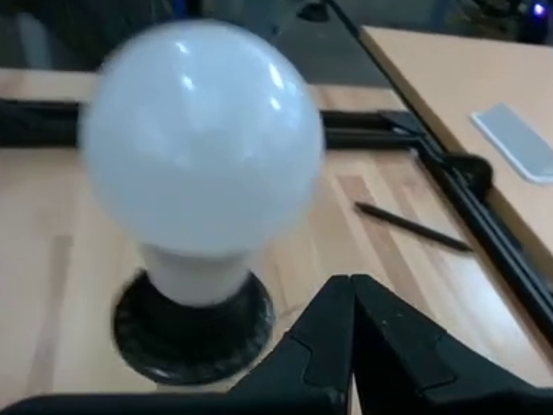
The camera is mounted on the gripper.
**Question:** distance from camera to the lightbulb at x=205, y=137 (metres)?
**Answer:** 0.096 m

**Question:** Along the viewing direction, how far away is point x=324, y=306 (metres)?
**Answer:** 0.085 m

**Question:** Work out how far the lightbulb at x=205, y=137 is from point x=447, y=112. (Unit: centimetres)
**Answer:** 72.1 cm

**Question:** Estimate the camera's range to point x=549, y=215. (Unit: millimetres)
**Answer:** 564 mm

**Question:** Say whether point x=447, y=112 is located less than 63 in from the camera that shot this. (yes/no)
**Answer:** Yes

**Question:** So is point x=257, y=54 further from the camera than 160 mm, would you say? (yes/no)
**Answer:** No

